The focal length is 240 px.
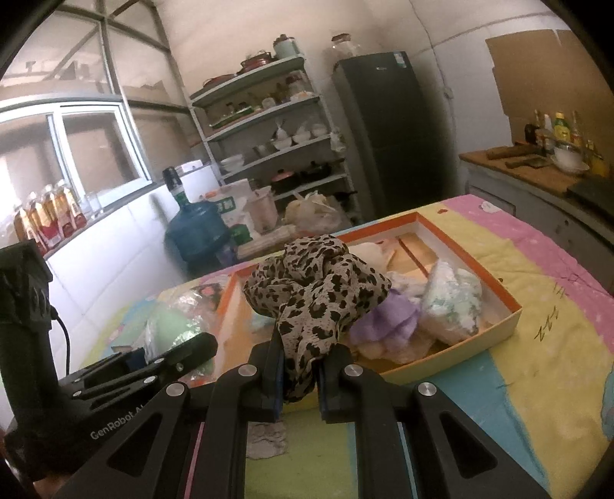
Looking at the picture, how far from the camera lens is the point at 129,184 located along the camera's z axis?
875 millimetres

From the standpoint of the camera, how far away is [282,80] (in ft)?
5.446

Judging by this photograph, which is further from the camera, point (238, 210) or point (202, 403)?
point (238, 210)

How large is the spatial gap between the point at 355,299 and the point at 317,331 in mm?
27

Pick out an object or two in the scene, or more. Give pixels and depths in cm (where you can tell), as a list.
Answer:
- leopard-print scarf (315, 288): 10.6 cm
- box (510, 306)

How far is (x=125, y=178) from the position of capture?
34.47 inches

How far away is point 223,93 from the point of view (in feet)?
5.161

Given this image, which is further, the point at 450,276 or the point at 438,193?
the point at 438,193

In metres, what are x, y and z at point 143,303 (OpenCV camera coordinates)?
(-0.397, 0.102, 0.493)

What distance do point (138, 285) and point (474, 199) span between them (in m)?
1.011

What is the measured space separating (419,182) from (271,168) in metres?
1.278

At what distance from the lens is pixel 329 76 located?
1.618 metres

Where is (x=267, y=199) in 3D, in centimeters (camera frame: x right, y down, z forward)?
(-21.1, -38.5, 139.3)

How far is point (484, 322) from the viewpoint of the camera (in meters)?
0.164

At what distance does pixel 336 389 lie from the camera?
70 mm

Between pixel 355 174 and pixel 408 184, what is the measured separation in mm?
540

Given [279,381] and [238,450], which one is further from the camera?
[279,381]

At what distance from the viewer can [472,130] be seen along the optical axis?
1.144 meters
